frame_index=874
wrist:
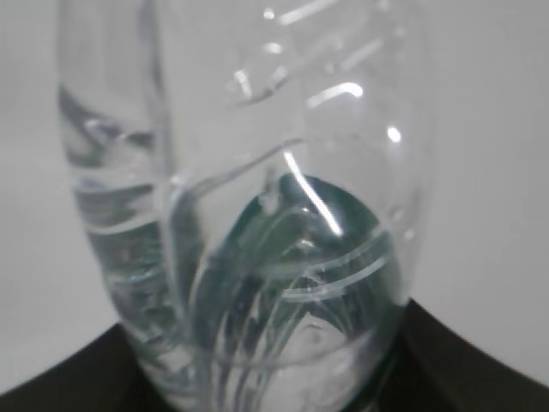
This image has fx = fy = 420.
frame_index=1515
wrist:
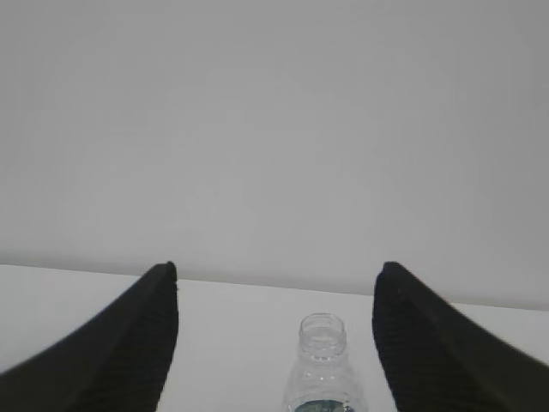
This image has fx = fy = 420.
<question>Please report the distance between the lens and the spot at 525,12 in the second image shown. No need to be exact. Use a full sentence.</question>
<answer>The camera depth at the spot at 525,12 in the second image shown is 16 inches.</answer>
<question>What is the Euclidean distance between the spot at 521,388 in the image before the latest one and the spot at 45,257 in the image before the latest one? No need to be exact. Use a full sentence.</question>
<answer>From the spot at 521,388 in the image before the latest one to the spot at 45,257 in the image before the latest one it is 11 inches.</answer>
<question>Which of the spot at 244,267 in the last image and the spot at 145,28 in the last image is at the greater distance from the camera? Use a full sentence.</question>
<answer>Of the pair the spot at 244,267 in the last image and the spot at 145,28 in the last image, the one farther out is the spot at 244,267 in the last image.</answer>
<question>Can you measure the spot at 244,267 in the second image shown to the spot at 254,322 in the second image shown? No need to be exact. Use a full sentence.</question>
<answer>The vector from the spot at 244,267 in the second image shown to the spot at 254,322 in the second image shown has a length of 4 inches.</answer>
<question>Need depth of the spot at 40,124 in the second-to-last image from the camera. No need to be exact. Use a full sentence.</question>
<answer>The spot at 40,124 in the second-to-last image sits 11 inches from the camera.</answer>
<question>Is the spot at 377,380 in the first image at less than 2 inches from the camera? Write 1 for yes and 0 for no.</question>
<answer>0</answer>
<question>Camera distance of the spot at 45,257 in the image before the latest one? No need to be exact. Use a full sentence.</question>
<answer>From the lens, the spot at 45,257 in the image before the latest one is about 11 inches away.</answer>
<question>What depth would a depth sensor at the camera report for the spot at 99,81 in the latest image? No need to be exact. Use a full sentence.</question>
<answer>The spot at 99,81 in the latest image lies at roughly 21 inches from the camera.</answer>
